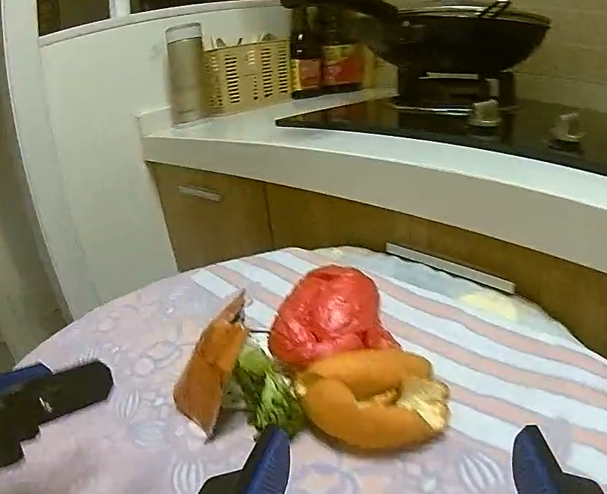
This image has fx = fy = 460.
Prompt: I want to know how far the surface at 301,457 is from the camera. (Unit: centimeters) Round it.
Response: 26 cm

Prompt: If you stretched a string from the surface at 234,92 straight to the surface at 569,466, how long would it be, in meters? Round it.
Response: 0.87 m

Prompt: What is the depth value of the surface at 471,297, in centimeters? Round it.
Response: 37 cm

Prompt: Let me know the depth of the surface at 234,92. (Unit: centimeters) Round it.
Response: 90 cm

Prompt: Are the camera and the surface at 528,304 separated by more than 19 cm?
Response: Yes

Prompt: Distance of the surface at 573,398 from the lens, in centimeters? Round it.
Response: 24 cm

